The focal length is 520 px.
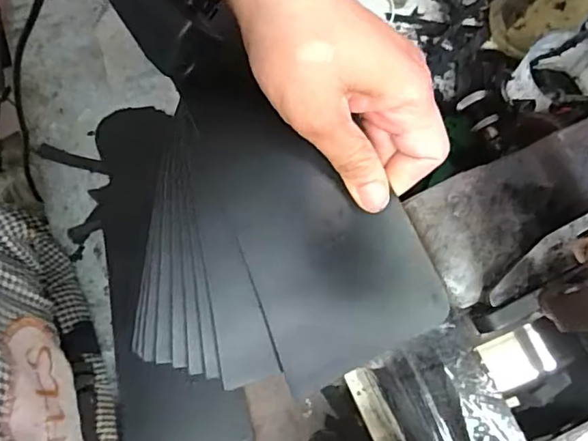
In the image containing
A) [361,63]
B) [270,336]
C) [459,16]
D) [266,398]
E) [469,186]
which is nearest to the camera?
[361,63]

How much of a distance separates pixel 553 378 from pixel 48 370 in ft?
0.814

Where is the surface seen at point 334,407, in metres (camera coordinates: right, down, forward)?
(0.029, 0.132, 0.365)

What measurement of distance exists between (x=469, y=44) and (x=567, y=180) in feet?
0.667

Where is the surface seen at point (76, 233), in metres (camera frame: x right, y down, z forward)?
(-0.164, 0.010, 0.394)

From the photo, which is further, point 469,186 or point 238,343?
point 469,186

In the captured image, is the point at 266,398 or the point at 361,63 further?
the point at 266,398

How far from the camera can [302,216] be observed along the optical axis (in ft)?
0.777

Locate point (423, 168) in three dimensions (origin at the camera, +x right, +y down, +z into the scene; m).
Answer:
(0.061, -0.024, 0.242)

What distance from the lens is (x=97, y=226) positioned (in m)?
0.394

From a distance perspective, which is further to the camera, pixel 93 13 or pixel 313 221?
pixel 93 13

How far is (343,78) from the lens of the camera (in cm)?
20.9

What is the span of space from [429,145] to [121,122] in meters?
0.266

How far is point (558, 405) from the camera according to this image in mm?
250

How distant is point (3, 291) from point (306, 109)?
0.558ft

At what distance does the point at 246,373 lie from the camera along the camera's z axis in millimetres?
222

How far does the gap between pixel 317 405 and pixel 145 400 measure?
12.1cm

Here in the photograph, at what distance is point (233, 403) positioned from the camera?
0.362 meters

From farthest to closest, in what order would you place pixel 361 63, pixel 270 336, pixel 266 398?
pixel 266 398
pixel 270 336
pixel 361 63

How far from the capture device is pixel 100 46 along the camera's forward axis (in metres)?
0.425

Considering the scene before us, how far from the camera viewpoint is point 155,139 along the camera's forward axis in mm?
405

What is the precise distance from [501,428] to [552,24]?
289 millimetres

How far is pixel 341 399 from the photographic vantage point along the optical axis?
36.6 cm
